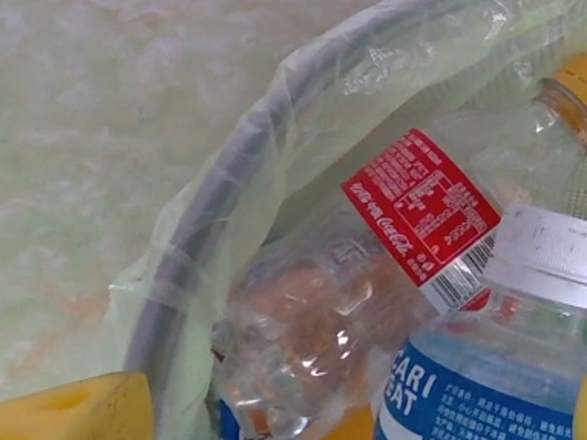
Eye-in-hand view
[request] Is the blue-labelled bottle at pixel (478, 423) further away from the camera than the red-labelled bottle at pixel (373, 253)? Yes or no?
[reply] no
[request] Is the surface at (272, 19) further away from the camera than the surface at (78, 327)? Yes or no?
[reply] yes
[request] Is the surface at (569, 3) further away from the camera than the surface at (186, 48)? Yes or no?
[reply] no
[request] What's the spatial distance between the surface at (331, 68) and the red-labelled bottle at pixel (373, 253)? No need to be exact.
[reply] Somewhere around 3 inches.
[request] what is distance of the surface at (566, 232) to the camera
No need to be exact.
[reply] Around 5 inches.
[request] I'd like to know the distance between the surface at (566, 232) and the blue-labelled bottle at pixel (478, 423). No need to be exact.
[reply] Straight line: 2 inches.
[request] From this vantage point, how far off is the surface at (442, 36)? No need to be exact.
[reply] That's 6 inches.
